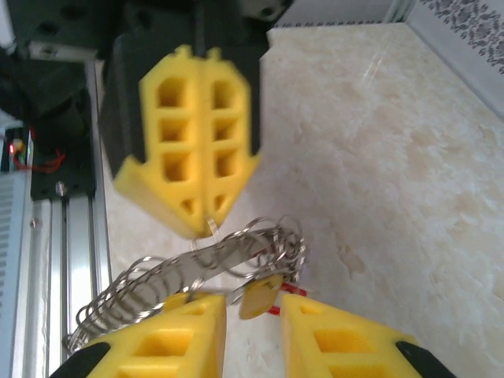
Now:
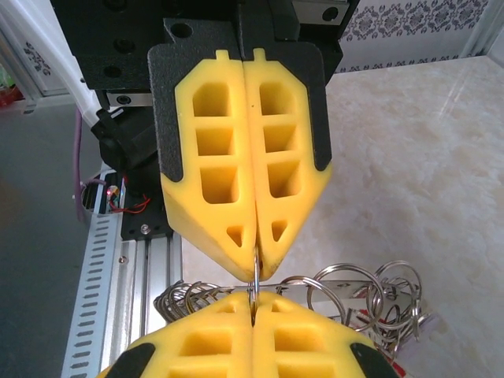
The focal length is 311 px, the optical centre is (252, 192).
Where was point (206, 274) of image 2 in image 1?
[136, 233]
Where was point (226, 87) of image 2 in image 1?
moved
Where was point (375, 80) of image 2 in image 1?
[306, 39]
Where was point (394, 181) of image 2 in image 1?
[322, 137]
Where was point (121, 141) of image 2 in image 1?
[21, 83]
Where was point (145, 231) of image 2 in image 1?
[61, 191]
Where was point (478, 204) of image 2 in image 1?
[394, 159]
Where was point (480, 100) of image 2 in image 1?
[399, 64]
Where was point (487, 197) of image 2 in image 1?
[402, 152]
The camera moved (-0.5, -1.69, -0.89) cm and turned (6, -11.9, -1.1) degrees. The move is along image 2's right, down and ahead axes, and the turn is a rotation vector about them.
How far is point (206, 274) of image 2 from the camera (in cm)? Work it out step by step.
In image 1: (136, 233)
Lens distortion: small
Corrected for the turn = (136, 233) rotated by (-6, 11.9, 1.1) degrees = (203, 262)
Parallax in y = 262 − 274 = -12 px
Pixels from centre = 262 − 192 = 70 px
Depth = (focal length × move down − pixels from centre × move ahead) ÷ parallax = (311 × (-1.69) − 70 × (-0.89)) ÷ (-12) = (-525.59 − (-62.3)) ÷ (-12) = -463.29 ÷ (-12) = 38.6 cm
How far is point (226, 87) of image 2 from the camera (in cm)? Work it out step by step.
In image 1: it moved, so can't triangulate
Estimated depth ≈ 8.7 cm
